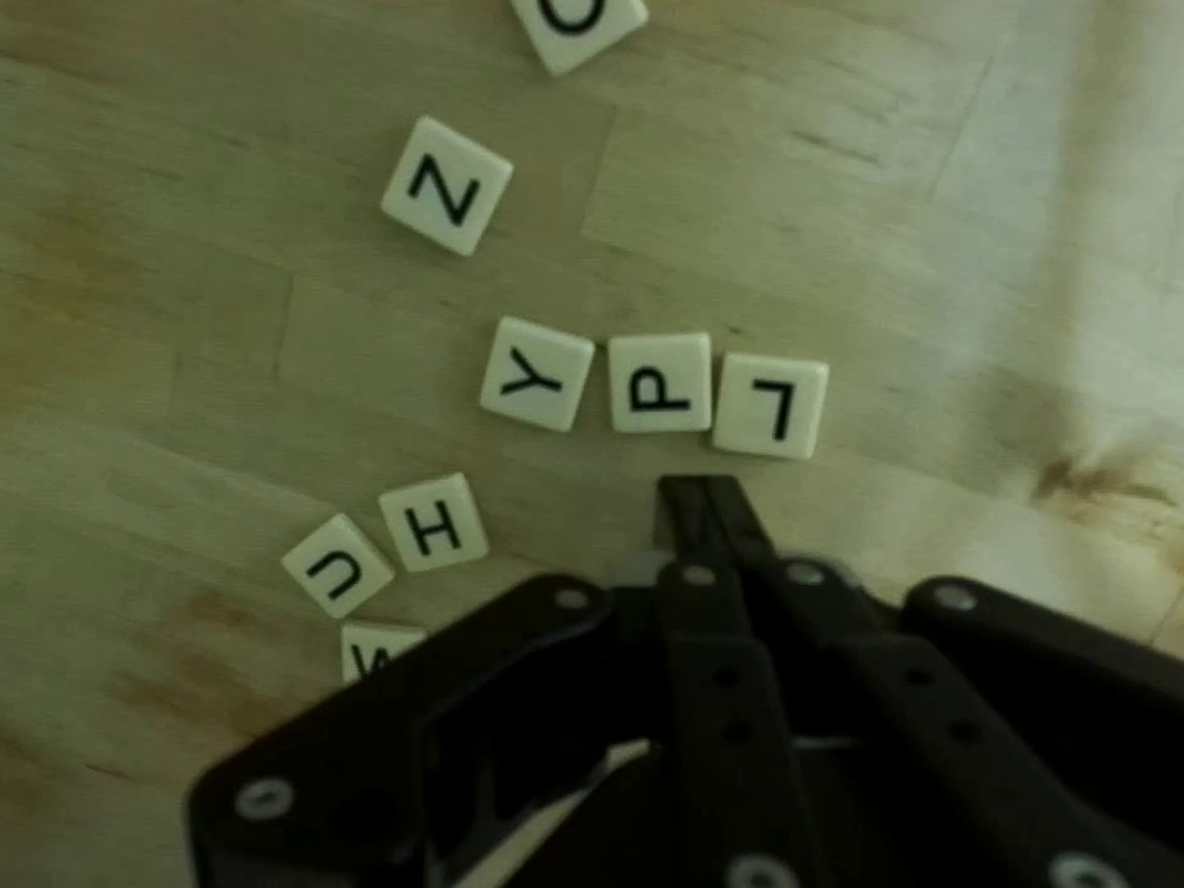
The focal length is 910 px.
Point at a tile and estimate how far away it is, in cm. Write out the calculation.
Pixel: (453, 173)
Edges: (422, 234), (469, 139)
Span in pixels = sqrt((469 - 422)**2 + (234 - 139)**2) = 106 px
Real span ~ 1.9 cm
Distance from the camera = focal length * real span / span in pixels = 910 * 1.9 / 106 = 16.3 cm
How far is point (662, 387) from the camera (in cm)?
17.2
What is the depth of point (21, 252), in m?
0.187
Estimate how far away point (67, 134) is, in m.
0.177
